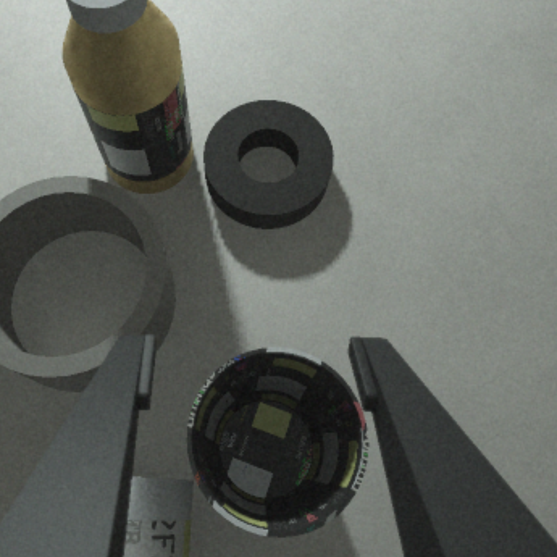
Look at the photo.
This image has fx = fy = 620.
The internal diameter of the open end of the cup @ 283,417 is 5.8 cm.
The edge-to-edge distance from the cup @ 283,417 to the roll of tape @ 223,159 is 8.6 cm.
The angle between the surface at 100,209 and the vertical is 0 degrees.
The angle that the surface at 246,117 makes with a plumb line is 90 degrees.
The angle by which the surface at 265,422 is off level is 0 degrees.
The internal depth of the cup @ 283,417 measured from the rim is 8.2 cm.
